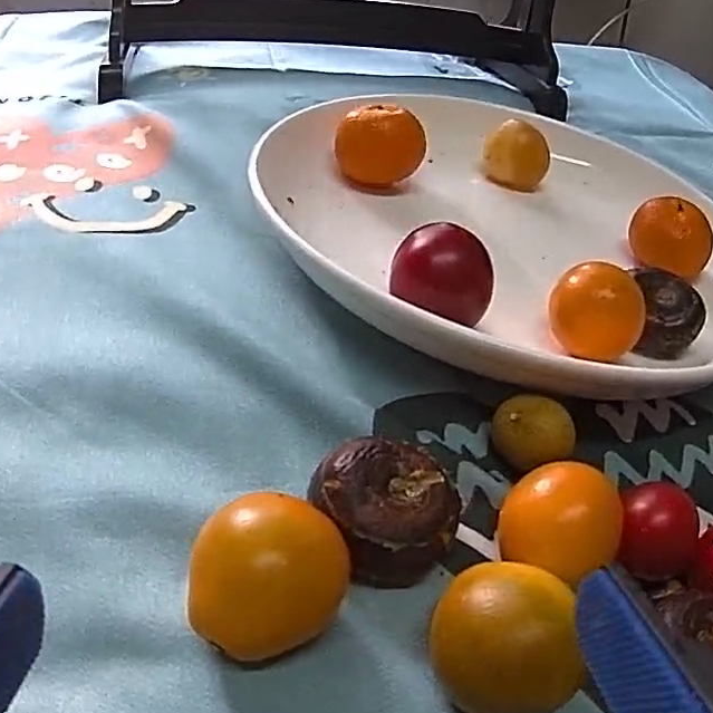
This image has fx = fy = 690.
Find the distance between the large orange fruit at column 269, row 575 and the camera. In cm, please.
Approx. 14.9 centimeters

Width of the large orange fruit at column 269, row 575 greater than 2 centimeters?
Yes

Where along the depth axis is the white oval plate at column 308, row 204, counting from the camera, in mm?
Approx. 317 millimeters

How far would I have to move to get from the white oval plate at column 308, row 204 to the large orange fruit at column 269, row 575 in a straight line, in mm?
Approx. 210 millimeters

